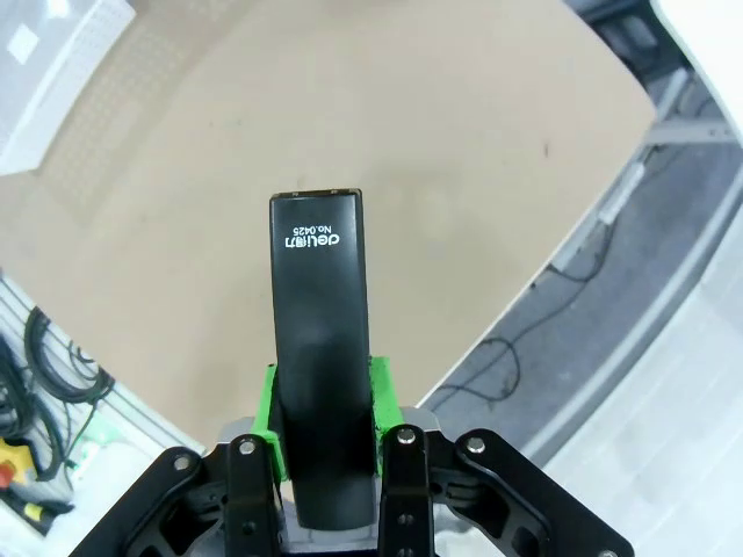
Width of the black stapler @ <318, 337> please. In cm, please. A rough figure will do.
about 3 cm
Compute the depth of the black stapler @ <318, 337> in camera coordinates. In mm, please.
about 128 mm
